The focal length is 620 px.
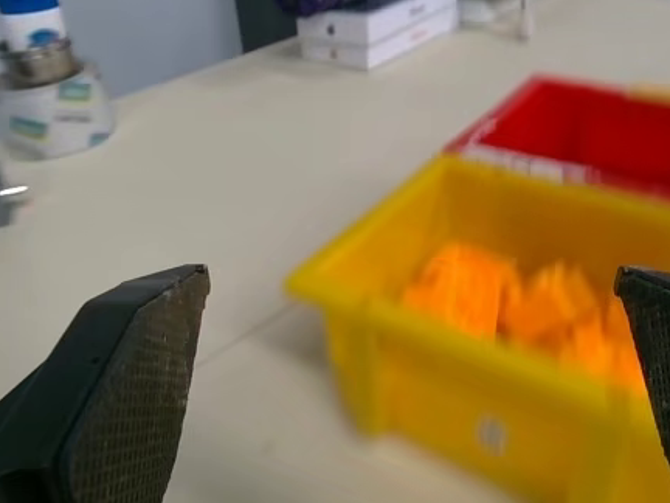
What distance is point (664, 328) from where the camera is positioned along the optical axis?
8.7 centimetres

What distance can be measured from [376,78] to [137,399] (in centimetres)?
56.7

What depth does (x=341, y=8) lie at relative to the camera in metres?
0.61

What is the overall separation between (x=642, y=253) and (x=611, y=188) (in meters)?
0.03

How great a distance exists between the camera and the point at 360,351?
8.73 inches

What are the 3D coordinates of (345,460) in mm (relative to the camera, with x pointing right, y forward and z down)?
(4, 245, 83)

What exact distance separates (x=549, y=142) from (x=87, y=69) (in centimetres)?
37.3

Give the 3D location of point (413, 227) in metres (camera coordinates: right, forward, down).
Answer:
(0.036, 0.278, -0.011)

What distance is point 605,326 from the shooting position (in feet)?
0.79

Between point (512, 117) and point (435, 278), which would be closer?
point (435, 278)

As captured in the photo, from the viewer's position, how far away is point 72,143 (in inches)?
20.10

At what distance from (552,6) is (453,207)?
1.949ft

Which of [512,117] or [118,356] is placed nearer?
[118,356]

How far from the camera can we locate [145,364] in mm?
76

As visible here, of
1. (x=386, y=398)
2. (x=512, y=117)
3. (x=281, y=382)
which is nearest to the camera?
(x=386, y=398)

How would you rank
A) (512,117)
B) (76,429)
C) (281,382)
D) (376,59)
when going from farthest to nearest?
(376,59), (512,117), (281,382), (76,429)

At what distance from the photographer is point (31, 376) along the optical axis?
0.07 meters

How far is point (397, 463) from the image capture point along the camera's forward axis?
240mm

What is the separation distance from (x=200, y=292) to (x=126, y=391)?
33mm

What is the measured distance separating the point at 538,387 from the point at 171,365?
121 mm

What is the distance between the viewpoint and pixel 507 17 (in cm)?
72.5

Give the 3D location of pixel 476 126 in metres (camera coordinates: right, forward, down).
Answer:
(0.074, 0.317, -0.065)

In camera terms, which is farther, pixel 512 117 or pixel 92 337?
pixel 512 117
